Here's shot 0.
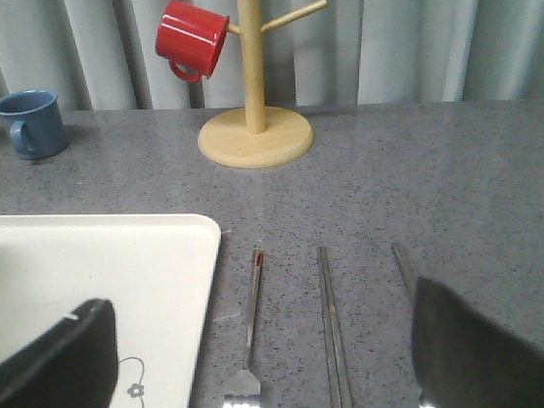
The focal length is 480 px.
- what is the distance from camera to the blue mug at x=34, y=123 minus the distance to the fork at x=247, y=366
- Something like 227 mm.
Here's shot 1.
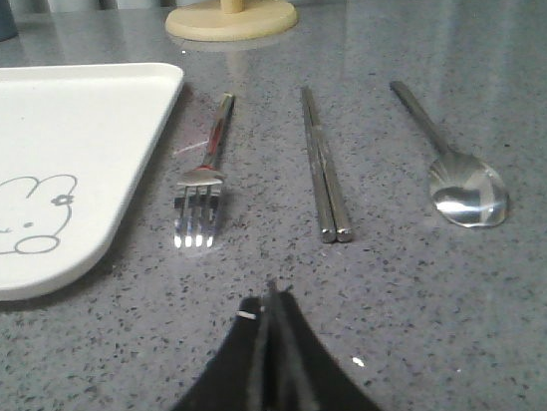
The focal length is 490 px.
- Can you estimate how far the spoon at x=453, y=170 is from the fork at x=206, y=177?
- approx 130 mm
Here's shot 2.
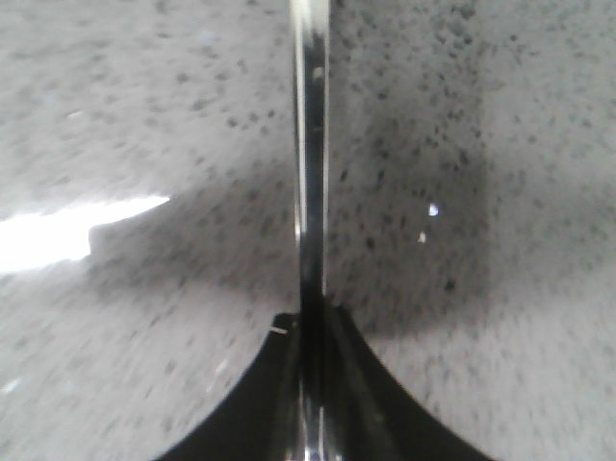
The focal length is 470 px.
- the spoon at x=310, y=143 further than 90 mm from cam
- yes
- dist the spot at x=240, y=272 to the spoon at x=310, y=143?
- That's roughly 40 mm.
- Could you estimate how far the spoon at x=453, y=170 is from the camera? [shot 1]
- 263 mm from the camera.
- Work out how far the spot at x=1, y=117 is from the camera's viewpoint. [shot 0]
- About 568 mm.
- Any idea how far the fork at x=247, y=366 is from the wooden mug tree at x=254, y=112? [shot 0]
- roughly 342 mm
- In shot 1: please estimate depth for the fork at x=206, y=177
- About 249 mm from the camera.
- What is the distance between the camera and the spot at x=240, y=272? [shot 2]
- Roughly 128 mm.
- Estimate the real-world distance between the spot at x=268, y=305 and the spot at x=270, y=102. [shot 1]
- approx 274 mm
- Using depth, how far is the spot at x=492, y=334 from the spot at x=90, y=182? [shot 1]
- It's about 215 mm.
